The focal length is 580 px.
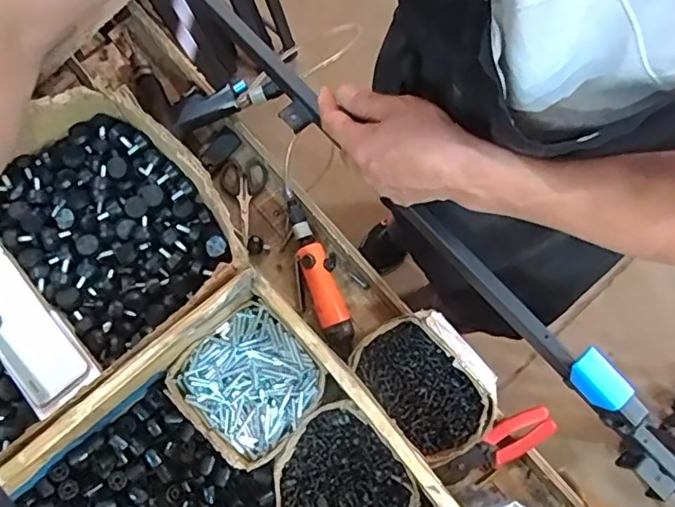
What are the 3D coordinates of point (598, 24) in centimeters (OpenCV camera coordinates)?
(14.4, -12.6, 32.4)

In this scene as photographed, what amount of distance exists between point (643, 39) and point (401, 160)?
0.196 m

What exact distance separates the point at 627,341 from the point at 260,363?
1174 mm

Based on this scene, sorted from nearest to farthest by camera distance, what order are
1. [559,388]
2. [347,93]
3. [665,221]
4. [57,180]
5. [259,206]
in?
[665,221] < [347,93] < [57,180] < [259,206] < [559,388]

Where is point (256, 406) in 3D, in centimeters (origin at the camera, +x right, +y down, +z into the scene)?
(-9.5, 17.9, 67.8)

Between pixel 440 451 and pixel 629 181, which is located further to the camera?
pixel 440 451

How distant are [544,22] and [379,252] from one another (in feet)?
3.784

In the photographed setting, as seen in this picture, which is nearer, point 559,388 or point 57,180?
point 57,180

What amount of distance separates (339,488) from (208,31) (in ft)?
4.093

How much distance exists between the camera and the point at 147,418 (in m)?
0.697

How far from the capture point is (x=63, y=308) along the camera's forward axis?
71.5cm

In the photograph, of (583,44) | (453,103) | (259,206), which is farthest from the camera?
(259,206)

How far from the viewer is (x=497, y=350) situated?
1418 millimetres

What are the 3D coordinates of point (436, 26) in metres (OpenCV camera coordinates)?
(0.071, -0.164, 0.422)

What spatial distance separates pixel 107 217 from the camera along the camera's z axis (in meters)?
0.744

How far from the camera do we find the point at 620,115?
1.243 ft

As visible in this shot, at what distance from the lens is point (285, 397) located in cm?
67.4

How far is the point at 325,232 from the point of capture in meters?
0.828

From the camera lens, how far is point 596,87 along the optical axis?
373mm

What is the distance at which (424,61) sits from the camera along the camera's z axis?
485mm

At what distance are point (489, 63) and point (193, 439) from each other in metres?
0.558

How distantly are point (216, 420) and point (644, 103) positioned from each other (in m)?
0.541

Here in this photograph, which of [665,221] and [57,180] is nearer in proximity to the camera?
[665,221]
